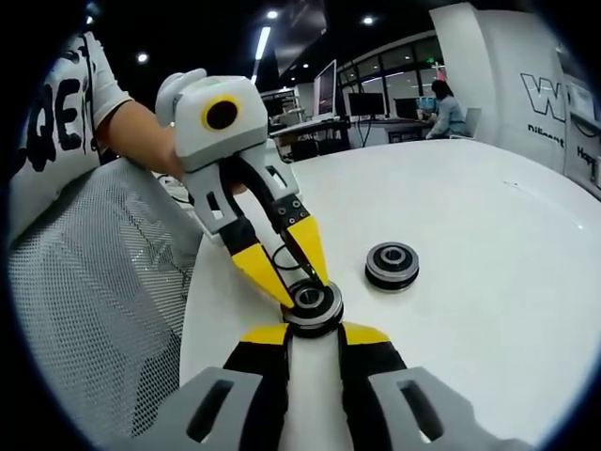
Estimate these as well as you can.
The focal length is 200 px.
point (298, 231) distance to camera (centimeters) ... 13
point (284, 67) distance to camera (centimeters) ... 71
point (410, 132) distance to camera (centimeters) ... 178
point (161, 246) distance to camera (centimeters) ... 20
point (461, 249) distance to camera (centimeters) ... 15
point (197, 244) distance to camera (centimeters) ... 27
